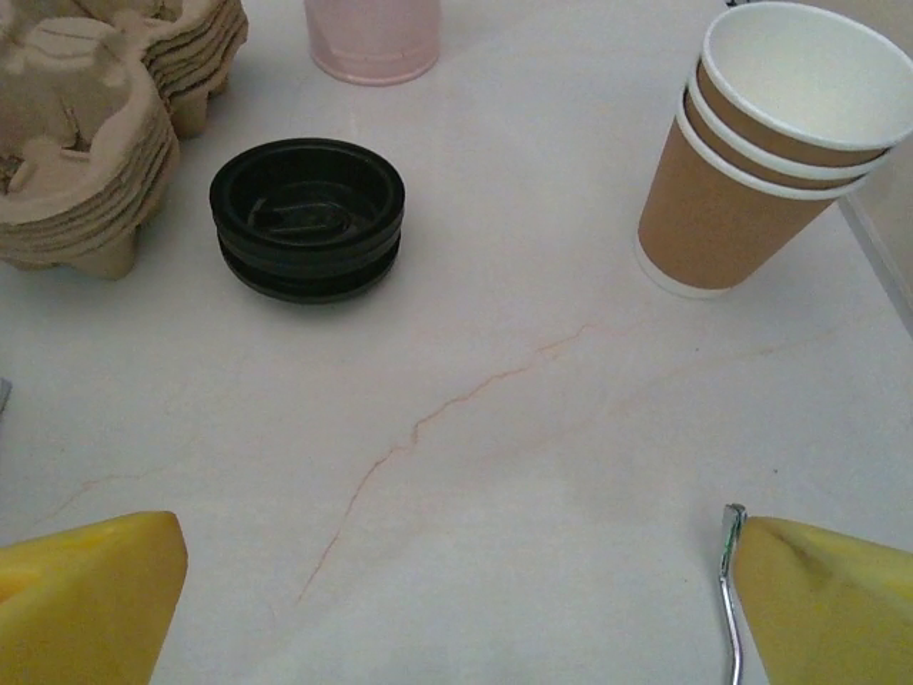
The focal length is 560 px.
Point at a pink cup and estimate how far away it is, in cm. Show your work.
Position in the image: (371, 36)
Edges: (310, 43), (440, 43)
Size in pixels = 440 - 310 = 130 px
Real size ≈ 8.7 cm
Depth = focal length * real size / size in pixels = 560 * 8.7 / 130 = 37.5 cm
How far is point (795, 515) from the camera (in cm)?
24.8
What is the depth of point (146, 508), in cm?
22.9
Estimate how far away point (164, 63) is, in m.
0.28
